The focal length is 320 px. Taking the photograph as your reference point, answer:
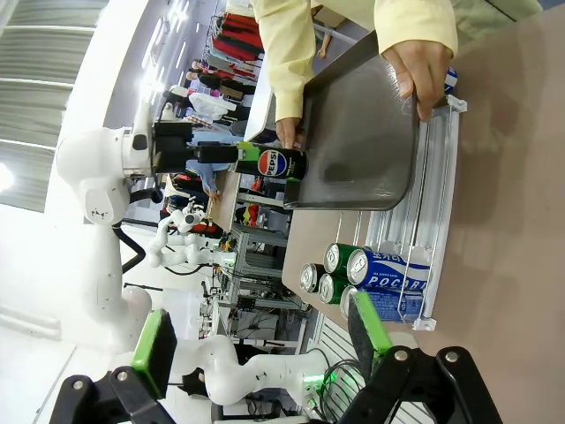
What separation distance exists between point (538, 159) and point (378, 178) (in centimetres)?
23.1

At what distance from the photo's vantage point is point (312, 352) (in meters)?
1.045

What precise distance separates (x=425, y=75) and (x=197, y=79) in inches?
189.46

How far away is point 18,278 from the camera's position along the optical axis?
116.59 inches

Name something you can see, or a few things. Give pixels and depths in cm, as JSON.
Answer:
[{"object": "tray", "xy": [362, 150], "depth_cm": 47.1}]

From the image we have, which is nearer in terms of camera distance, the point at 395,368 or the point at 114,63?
the point at 395,368

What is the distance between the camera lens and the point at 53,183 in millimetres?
3107

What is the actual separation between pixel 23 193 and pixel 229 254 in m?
2.814

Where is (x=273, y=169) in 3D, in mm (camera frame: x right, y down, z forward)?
(-18, -85, 551)

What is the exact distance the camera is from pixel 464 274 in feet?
1.393

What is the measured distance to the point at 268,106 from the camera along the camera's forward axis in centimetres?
191.1

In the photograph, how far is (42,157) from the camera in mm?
3025

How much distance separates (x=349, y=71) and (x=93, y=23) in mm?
4103

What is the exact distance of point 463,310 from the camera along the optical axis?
0.411 meters

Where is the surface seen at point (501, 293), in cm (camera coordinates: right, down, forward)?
(29.3, 10.1, 35.5)

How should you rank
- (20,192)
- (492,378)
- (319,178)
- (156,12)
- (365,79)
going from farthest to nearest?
1. (156,12)
2. (20,192)
3. (319,178)
4. (365,79)
5. (492,378)

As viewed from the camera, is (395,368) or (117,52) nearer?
(395,368)

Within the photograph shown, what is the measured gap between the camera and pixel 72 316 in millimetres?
3235
